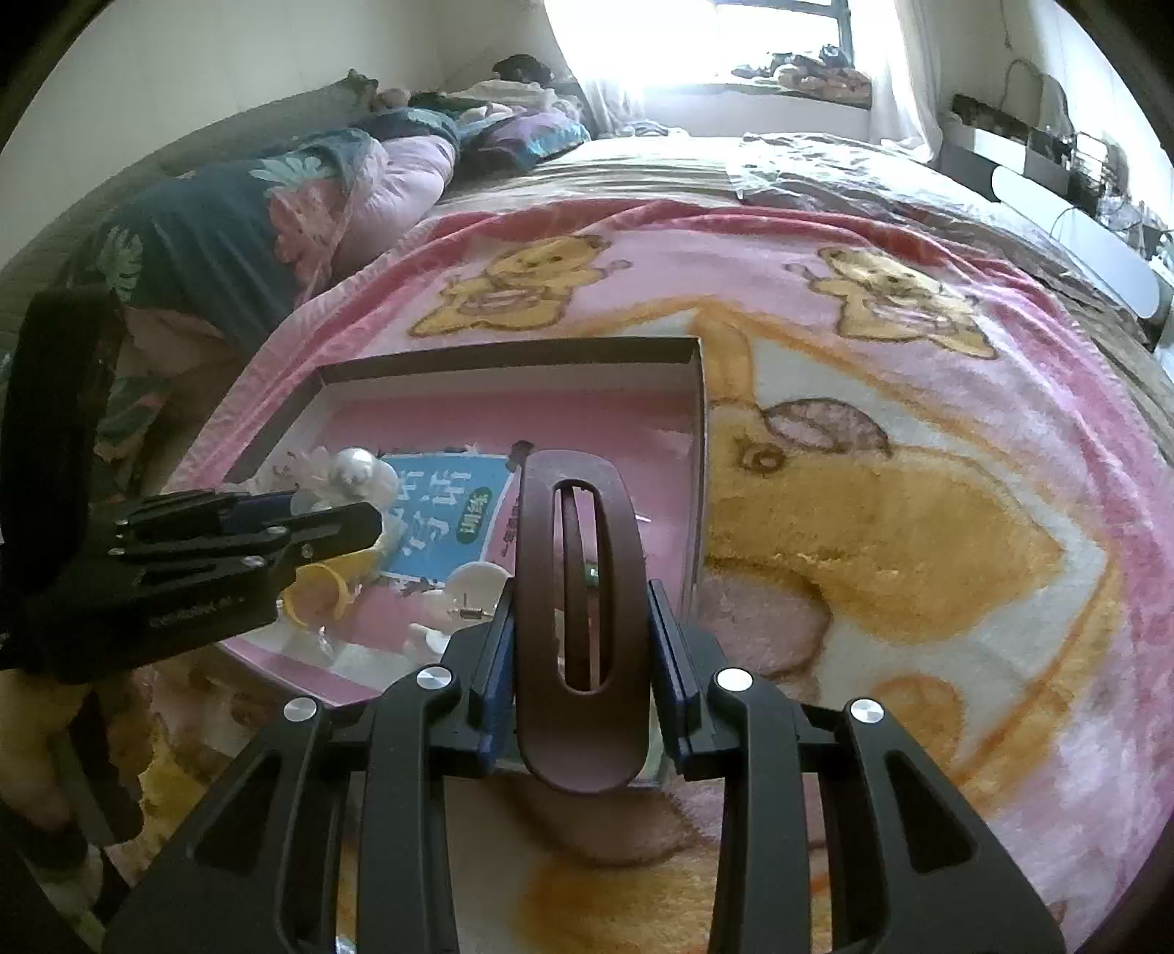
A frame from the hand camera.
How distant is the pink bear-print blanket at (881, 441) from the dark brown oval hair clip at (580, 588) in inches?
8.4

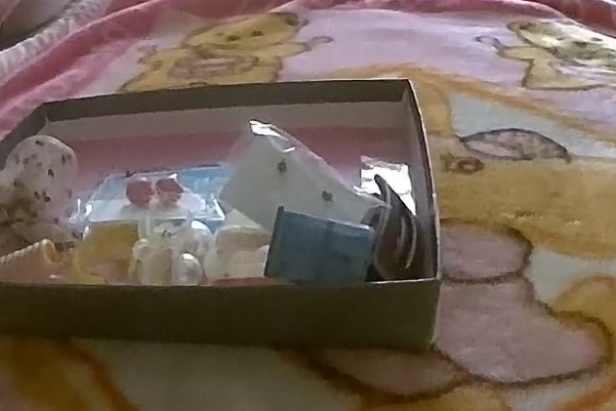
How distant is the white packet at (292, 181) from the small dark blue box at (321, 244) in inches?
1.6

